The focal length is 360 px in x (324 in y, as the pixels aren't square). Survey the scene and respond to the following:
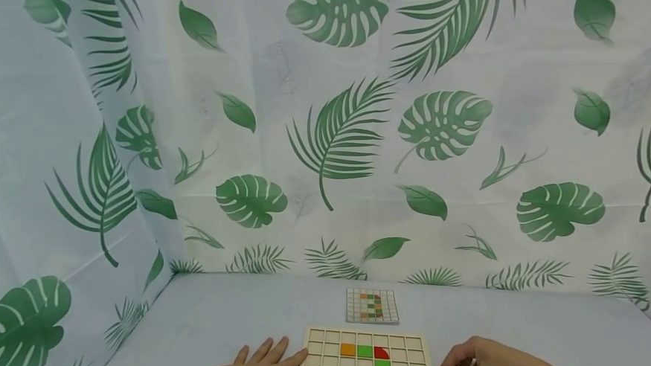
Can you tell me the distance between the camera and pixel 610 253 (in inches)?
28.39

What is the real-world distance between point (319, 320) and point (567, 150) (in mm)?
557

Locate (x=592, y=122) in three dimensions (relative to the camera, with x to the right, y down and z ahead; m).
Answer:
(0.427, -0.107, 0.596)

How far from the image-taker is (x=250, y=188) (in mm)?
711

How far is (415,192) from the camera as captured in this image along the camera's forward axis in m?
0.687

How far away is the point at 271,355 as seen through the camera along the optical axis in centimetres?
59.3

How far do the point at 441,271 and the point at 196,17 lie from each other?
71.8 cm

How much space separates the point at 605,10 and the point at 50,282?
839 mm

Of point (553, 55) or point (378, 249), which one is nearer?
point (553, 55)

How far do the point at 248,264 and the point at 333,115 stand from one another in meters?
0.439

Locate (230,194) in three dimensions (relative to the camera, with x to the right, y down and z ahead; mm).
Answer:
(-191, 26, 718)

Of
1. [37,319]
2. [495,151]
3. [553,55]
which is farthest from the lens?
[495,151]

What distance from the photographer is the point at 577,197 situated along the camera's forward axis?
0.657 m

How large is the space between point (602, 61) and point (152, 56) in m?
0.686

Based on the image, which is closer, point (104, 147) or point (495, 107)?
point (104, 147)

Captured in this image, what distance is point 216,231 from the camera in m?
0.778

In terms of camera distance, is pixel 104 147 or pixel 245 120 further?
pixel 245 120

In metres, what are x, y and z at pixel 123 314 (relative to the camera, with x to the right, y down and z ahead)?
(-0.356, 0.256, 0.608)

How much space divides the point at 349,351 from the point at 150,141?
1.722 ft

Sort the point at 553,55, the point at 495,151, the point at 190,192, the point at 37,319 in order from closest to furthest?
the point at 37,319 < the point at 553,55 < the point at 495,151 < the point at 190,192

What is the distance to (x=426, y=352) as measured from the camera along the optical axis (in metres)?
0.621

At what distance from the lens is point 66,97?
394 millimetres

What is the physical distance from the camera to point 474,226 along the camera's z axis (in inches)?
28.07
